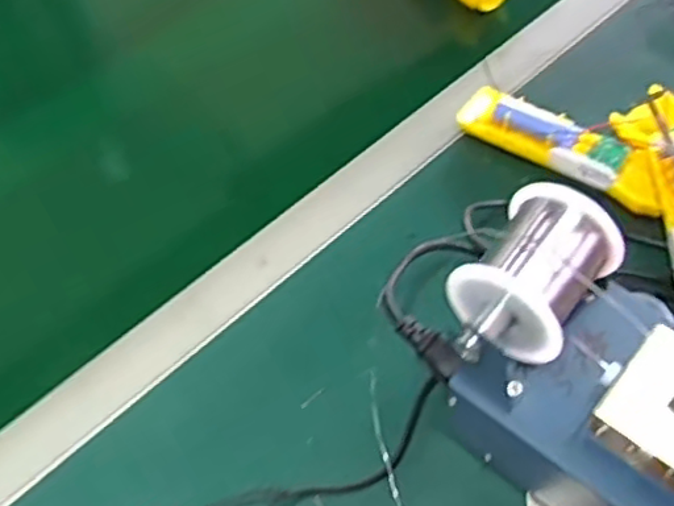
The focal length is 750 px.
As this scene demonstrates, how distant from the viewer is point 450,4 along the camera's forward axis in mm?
687

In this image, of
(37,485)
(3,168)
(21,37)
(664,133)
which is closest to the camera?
(37,485)

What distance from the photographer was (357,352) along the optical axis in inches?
19.50

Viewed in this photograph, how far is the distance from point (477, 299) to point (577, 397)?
0.256ft

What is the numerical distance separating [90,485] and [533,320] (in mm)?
284

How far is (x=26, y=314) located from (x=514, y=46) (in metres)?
0.942

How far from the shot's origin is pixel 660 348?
0.371 metres

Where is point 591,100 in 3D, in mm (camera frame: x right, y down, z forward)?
(203, -121, 589)

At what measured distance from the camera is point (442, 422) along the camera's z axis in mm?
457

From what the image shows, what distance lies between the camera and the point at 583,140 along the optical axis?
535 mm

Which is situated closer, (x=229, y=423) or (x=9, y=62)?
(x=229, y=423)

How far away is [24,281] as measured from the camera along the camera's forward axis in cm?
123.5

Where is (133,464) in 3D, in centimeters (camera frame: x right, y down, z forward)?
(-12.4, 13.0, 46.5)

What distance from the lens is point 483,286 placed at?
37.0 centimetres

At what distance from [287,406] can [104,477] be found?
11.7cm

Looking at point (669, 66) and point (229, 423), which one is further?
point (669, 66)

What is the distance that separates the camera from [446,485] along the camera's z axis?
436 millimetres

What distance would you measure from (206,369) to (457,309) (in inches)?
7.23

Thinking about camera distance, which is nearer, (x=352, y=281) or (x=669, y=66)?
(x=352, y=281)

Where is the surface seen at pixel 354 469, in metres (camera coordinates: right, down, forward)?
(0.011, 0.129, 0.441)

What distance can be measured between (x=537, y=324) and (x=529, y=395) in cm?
5.5

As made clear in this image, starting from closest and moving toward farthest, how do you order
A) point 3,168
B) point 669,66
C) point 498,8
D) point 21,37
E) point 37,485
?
point 37,485 → point 669,66 → point 498,8 → point 21,37 → point 3,168

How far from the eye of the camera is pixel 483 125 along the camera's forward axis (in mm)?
563
